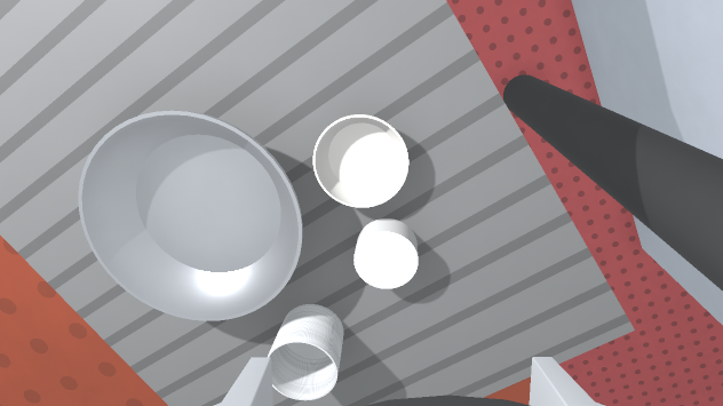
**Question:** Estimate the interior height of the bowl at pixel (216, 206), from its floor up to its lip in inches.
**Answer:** 1 inch

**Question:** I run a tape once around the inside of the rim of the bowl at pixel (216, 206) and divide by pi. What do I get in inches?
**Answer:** 5 inches

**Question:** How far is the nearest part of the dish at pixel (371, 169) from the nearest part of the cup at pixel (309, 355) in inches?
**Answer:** 3 inches

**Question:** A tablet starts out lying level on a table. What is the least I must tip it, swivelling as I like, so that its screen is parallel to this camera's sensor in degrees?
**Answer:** 21 deg

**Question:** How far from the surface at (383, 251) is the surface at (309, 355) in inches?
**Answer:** 5 inches

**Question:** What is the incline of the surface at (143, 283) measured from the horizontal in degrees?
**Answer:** 66 deg

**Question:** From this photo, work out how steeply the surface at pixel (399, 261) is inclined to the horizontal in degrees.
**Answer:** 0 deg

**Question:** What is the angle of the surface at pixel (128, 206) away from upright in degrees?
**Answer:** 44 deg

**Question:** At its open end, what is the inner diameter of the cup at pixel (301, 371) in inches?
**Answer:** 2 inches

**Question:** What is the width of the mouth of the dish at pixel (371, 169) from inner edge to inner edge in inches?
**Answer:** 2 inches

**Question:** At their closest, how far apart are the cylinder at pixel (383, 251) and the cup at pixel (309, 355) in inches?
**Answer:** 2 inches

